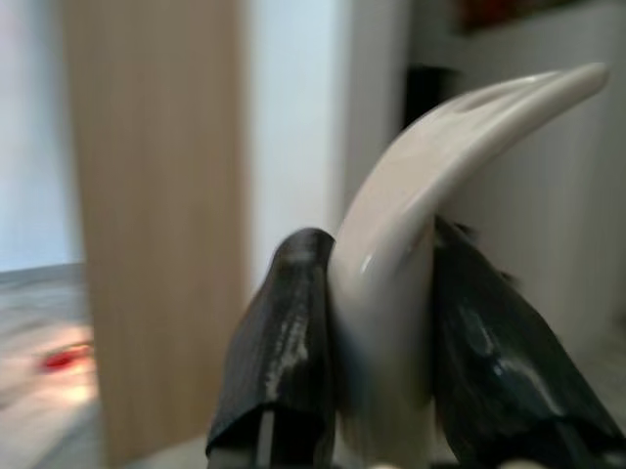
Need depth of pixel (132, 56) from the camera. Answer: 0.888 m
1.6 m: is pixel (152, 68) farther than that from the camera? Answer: no
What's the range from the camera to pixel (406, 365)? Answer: 0.066 m
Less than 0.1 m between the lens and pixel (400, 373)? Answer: yes
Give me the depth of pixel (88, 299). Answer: 0.912 m
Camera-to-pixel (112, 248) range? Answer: 0.916 m
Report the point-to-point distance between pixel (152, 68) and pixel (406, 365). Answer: 1.003 m
